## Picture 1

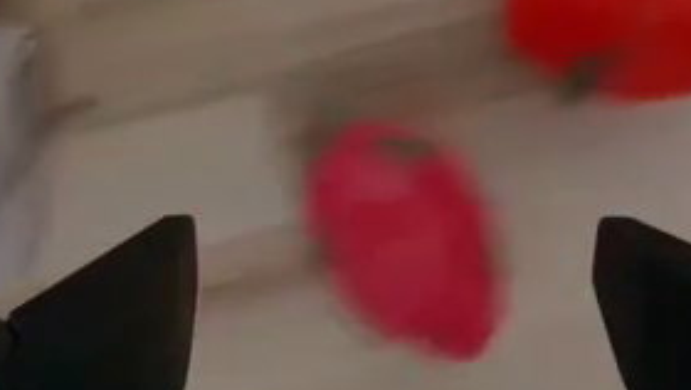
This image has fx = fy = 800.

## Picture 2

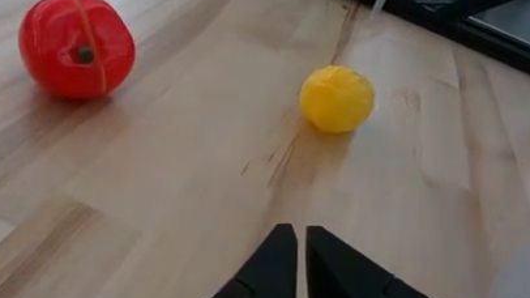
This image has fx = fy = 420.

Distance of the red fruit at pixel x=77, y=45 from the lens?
8.6 in
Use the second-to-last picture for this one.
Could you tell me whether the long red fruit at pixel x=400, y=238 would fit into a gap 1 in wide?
No
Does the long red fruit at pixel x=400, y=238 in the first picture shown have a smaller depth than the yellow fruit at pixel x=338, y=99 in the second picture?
Yes
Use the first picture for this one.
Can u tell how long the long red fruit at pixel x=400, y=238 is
2.6 in
